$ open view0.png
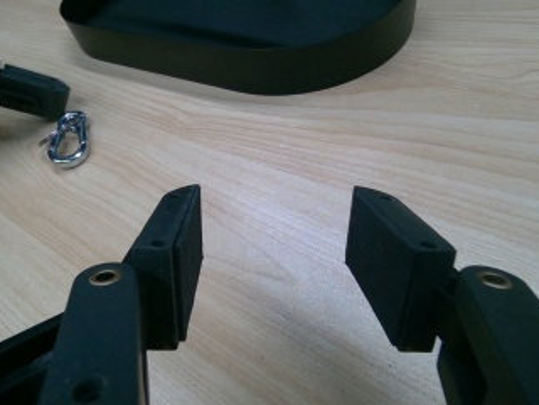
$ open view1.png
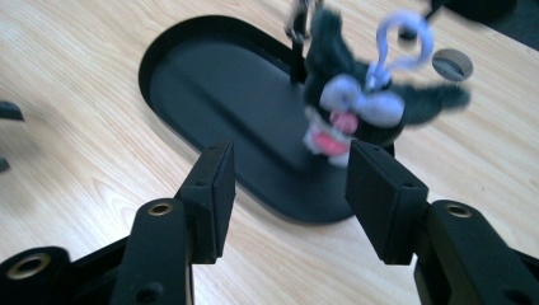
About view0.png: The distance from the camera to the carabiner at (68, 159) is 0.211 meters.
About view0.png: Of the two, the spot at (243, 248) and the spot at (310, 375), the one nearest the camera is the spot at (310, 375).
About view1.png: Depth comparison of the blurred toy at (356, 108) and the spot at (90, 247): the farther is the spot at (90, 247).
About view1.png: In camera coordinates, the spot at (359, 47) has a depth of 0.353 meters.
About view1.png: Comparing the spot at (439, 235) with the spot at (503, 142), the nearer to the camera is the spot at (439, 235).
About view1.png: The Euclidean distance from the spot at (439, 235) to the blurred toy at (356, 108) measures 0.139 meters.
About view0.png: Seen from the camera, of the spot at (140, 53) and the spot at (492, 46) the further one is the spot at (140, 53).
